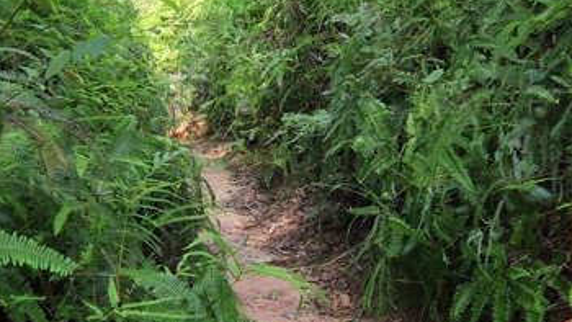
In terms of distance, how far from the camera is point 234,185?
777cm

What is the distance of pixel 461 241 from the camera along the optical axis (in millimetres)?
3438

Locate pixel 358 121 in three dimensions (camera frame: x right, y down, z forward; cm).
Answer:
(54, -28, 461)

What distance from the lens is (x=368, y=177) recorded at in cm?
472

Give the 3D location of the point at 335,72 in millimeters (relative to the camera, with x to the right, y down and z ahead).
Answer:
(453, -792, 5715)

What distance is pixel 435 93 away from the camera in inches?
158

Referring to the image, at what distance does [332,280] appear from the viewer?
5.00 m

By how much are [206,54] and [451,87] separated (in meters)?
6.33

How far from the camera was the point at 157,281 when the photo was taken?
2.11m

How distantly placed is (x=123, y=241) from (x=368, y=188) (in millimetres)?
2756

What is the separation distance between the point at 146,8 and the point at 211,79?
4.31 metres

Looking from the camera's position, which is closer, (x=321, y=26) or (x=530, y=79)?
(x=530, y=79)

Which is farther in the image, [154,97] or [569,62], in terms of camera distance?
[154,97]

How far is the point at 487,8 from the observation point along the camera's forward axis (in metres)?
4.22

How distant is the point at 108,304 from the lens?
2.12 m

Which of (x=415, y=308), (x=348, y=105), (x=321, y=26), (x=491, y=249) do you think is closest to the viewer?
(x=491, y=249)

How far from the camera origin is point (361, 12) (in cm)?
525

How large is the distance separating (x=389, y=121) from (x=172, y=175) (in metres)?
1.61

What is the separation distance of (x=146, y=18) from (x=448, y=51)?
8.64 metres

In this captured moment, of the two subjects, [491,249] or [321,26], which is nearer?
[491,249]

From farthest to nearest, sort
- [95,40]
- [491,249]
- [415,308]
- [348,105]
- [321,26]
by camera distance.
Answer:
[321,26] → [348,105] → [415,308] → [491,249] → [95,40]

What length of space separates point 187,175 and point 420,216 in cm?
149

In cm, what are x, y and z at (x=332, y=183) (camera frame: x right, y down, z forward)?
(42, 21, 564)
